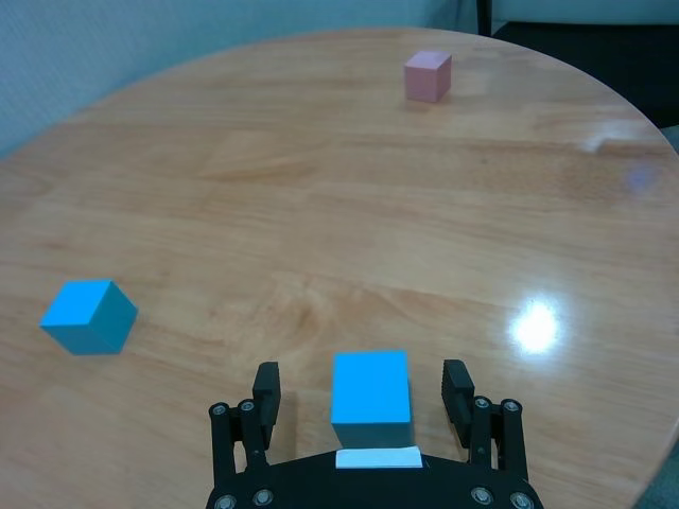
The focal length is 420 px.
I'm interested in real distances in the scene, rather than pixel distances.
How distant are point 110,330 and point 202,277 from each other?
6.0 cm

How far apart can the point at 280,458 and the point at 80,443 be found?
101 millimetres

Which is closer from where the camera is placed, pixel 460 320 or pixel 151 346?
pixel 460 320

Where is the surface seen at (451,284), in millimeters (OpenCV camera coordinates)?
(64, 14, 227)

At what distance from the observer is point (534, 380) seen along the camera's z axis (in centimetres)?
18.4

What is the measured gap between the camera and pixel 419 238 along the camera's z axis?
0.834 ft

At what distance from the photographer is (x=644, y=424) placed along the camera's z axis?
0.165 meters

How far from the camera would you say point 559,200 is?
0.256 m

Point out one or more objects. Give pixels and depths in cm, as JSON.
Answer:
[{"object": "tabletop", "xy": [319, 213], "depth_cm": 28.5}]

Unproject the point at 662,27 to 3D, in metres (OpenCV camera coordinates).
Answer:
(0.821, -0.581, 1.038)

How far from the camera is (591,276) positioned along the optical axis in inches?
8.47

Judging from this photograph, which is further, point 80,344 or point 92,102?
point 92,102

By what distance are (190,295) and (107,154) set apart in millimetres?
227

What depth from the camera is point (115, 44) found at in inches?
19.45

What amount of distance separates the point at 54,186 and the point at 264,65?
0.257 meters

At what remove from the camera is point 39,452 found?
7.85 inches

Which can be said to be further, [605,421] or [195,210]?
[195,210]

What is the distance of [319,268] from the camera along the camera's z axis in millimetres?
250
